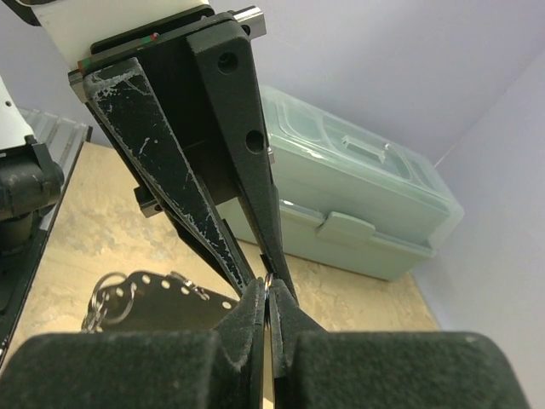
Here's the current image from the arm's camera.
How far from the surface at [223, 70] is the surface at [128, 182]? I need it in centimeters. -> Approx. 54.8 cm
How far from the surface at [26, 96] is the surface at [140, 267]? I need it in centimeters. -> Approx. 39.1 cm
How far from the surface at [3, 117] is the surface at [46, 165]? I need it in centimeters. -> Approx. 5.9 cm
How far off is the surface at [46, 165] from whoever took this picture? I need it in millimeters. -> Approx. 395 mm
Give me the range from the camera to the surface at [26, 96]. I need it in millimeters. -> Approx. 647 mm
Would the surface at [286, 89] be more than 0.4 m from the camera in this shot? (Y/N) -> Y
